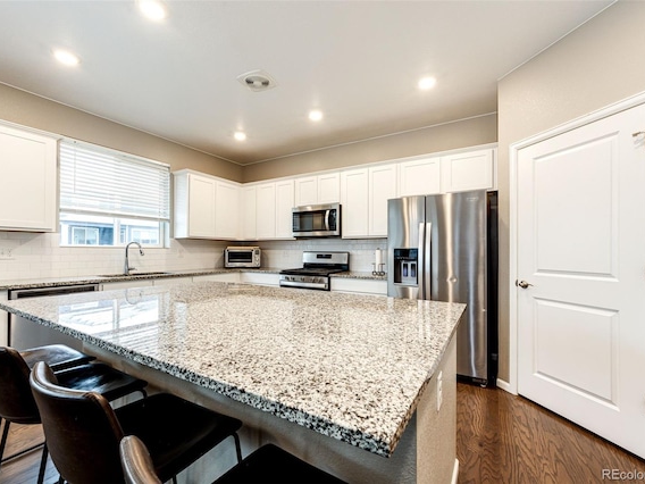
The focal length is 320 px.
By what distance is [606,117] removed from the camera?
6.69ft

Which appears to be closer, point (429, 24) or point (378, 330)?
point (378, 330)

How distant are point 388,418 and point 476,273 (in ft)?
8.57

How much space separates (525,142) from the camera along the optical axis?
2.58 metres

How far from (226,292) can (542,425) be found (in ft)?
7.55

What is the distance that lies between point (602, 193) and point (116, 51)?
3.54 m

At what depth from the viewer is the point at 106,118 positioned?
352 centimetres

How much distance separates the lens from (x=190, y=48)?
2.34m

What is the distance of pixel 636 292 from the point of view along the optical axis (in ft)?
6.18

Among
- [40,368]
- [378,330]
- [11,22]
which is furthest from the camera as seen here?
[11,22]

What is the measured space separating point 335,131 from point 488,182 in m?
1.89

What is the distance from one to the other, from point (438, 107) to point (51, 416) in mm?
3706

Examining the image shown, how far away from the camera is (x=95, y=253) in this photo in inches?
136

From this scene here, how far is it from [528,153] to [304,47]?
193cm

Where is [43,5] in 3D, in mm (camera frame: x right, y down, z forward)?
(-1736, -1473, 1906)

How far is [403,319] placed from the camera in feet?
4.27

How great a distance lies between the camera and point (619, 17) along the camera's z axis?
1.99 m

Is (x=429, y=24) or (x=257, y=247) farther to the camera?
(x=257, y=247)

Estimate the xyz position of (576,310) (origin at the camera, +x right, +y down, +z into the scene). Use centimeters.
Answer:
(173, 47, 222)

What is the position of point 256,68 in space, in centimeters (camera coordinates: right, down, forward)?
(-56, -145, 263)

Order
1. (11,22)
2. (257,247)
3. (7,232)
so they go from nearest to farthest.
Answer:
(11,22), (7,232), (257,247)

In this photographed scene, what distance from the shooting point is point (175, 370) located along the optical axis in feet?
2.50
